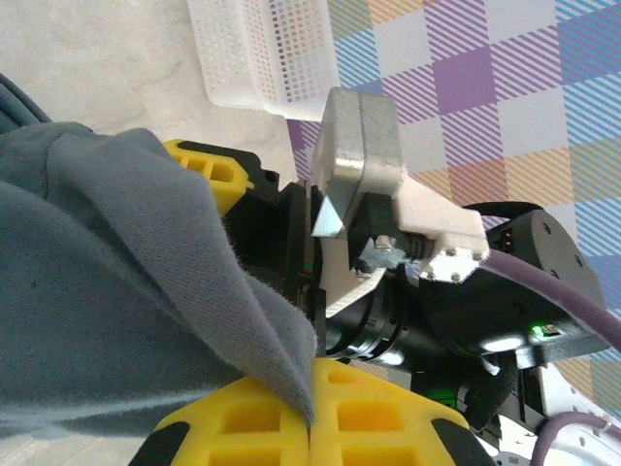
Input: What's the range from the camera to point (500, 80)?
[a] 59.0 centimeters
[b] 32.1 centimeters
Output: a
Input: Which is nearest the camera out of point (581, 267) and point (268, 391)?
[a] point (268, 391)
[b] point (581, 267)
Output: a
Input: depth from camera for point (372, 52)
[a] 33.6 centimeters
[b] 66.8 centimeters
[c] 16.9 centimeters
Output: b
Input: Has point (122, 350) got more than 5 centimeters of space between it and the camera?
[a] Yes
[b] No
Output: a
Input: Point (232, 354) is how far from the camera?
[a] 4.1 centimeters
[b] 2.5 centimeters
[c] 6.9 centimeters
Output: c
